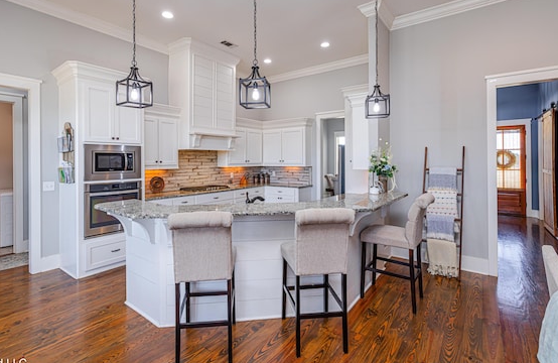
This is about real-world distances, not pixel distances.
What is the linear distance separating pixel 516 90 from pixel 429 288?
251 inches

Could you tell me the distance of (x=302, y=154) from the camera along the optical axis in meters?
6.23

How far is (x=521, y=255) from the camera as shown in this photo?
4.52 m

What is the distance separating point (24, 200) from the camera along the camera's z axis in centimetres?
421

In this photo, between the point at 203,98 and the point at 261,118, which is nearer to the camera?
the point at 203,98

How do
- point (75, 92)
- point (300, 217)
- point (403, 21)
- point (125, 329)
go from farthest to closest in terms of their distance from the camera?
point (403, 21) → point (75, 92) → point (125, 329) → point (300, 217)

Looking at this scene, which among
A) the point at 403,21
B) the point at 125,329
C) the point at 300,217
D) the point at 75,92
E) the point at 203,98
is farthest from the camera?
the point at 203,98

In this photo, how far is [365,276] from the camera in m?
3.18

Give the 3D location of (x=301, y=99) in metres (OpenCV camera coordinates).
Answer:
(0.48, -1.81, 6.53)

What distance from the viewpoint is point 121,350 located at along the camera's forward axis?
219 cm

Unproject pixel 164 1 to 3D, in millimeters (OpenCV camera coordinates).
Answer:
(-1433, -2247, 3593)

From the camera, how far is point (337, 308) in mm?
2748

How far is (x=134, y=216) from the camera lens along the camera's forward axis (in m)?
2.08

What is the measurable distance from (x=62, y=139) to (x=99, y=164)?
1.81 feet

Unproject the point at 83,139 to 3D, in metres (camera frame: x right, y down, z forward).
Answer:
(-2.35, -0.50, 3.44)

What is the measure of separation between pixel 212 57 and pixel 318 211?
13.5ft

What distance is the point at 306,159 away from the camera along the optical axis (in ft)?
20.6

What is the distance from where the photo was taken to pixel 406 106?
4.19 meters

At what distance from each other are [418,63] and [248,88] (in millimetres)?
2687

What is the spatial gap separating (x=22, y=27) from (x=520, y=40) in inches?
232

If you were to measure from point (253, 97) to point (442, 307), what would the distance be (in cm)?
266

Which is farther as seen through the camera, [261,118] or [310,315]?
[261,118]
